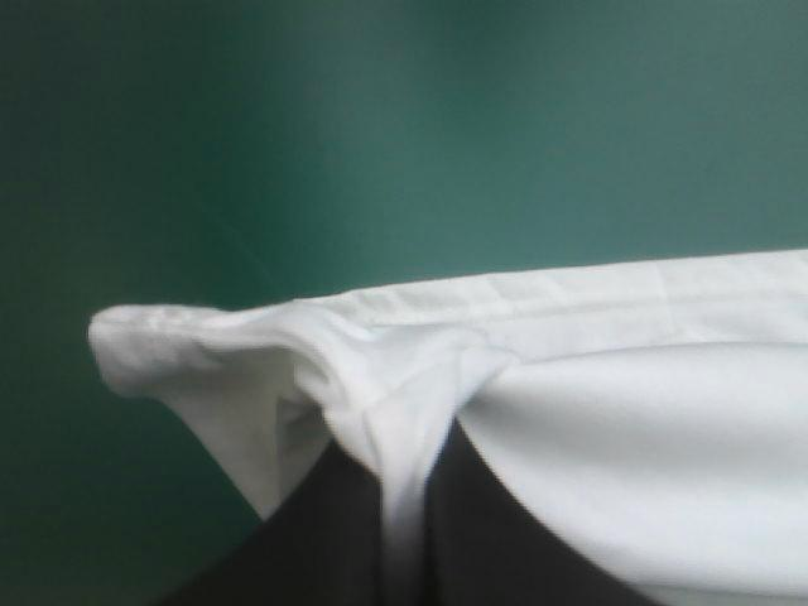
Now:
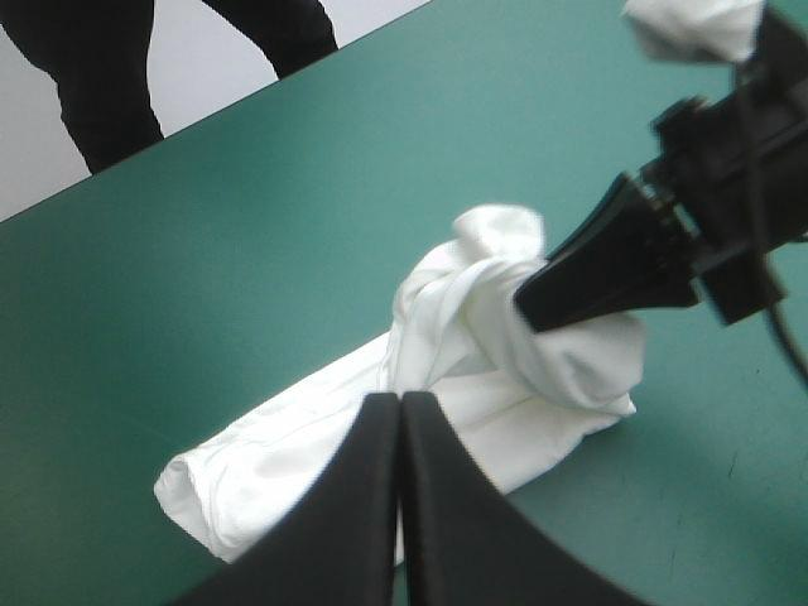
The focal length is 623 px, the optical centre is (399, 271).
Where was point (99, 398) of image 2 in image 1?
[185, 172]
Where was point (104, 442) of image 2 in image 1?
[167, 237]
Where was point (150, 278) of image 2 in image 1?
[320, 37]
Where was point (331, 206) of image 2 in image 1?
[627, 32]
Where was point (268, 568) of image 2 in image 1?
on the gripper
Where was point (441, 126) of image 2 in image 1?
out of view
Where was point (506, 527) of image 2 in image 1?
on the gripper
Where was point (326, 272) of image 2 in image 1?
[589, 124]
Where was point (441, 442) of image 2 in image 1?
on the gripper
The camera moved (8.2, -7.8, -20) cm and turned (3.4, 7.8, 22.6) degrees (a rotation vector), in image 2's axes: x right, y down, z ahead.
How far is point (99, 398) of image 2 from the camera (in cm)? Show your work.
Same point in image 1: (185, 172)
Lens distortion: small
With the camera's turn undone = (185, 172) rotated by (-3.4, -7.8, -22.6) degrees = (72, 316)
Parallax in y = 316 - 398 = -82 px
Pixels from centre = 316 - 271 = 45 px
Depth = (focal length * move down - pixels from centre * move ahead) / parallax = (623 * (-7.8) - 45 * (-20)) / (-82) = (-4859.4 - (-900)) / (-82) = -3959.4 / (-82) = 48.3 cm
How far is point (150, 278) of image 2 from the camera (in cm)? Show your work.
Same point in image 1: (320, 37)
Lens distortion: small
With the camera's turn undone = (320, 37) rotated by (-3.4, -7.8, -22.6) degrees = (157, 135)
Parallax in y = 135 - 278 = -143 px
Pixels from centre = 135 - 271 = -136 px
Depth = (focal length * move down - pixels from centre * move ahead) / parallax = (623 * (-7.8) - (-136) * (-20)) / (-143) = (-4859.4 - 2720) / (-143) = -7579.4 / (-143) = 53.0 cm
